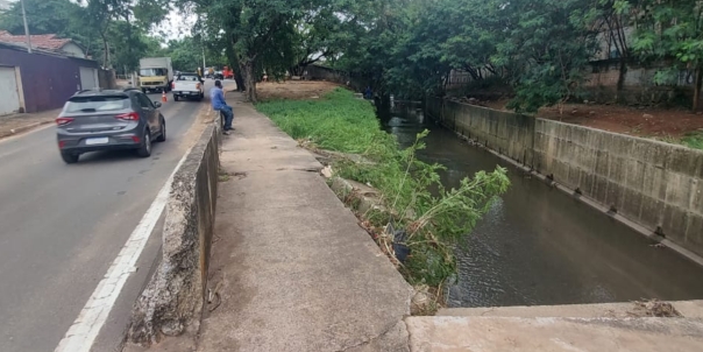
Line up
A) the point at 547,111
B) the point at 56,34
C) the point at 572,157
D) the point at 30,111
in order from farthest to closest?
the point at 56,34, the point at 30,111, the point at 547,111, the point at 572,157

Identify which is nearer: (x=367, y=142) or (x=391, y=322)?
(x=391, y=322)

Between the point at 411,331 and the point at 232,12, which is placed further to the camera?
the point at 232,12

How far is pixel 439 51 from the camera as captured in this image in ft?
82.2

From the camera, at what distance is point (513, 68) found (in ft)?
61.8

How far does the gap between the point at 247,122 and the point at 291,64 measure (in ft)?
56.9

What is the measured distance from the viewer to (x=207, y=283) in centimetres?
368

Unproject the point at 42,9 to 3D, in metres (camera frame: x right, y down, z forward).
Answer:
(-27.30, -14.65, 39.23)

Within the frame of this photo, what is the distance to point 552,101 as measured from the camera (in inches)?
611

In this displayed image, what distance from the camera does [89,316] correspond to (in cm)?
359

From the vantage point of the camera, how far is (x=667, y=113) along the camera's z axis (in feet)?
43.2

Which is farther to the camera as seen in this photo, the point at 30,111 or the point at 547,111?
the point at 30,111

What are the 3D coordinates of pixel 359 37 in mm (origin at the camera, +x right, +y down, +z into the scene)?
(364, -7167, 24061)

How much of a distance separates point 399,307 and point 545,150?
1356 centimetres

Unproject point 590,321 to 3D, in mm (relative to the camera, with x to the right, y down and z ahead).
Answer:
(1560, 949, 3112)

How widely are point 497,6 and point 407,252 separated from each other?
15.0 metres

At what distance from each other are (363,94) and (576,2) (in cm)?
2811

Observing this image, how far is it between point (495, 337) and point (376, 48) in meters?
31.7

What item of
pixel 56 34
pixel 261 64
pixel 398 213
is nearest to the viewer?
pixel 398 213

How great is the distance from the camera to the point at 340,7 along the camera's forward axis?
2060 centimetres

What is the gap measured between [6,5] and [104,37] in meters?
22.3

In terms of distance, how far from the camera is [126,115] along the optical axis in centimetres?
965

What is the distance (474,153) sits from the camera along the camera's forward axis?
20.6m
